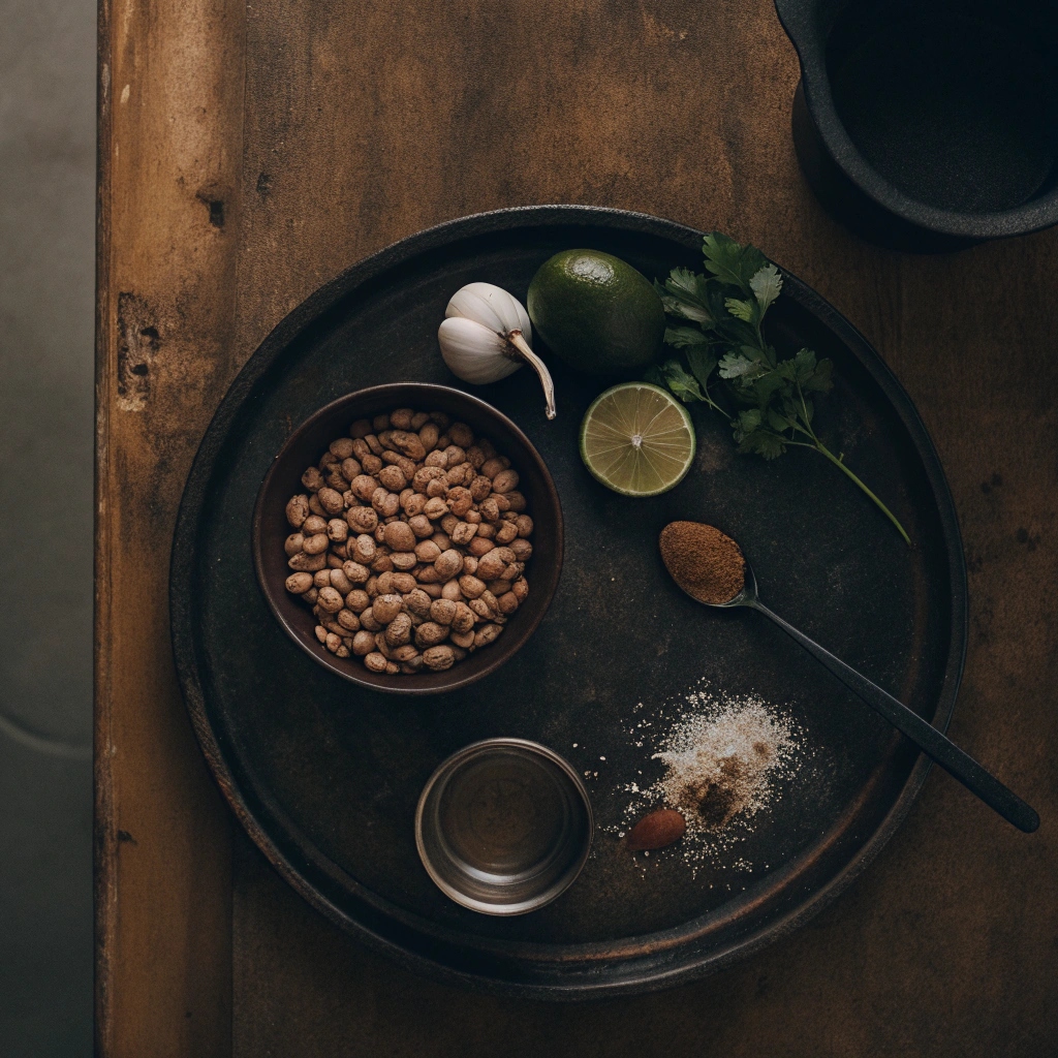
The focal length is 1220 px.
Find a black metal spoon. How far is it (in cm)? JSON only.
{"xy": [891, 711], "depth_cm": 52.1}
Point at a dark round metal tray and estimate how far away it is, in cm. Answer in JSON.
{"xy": [583, 645], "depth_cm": 53.4}
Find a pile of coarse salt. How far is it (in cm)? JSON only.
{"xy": [715, 769], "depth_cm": 53.9}
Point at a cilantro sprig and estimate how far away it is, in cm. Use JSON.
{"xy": [743, 356], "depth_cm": 52.5}
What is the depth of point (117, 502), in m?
0.551
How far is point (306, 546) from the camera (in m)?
0.503
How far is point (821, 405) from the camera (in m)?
0.543
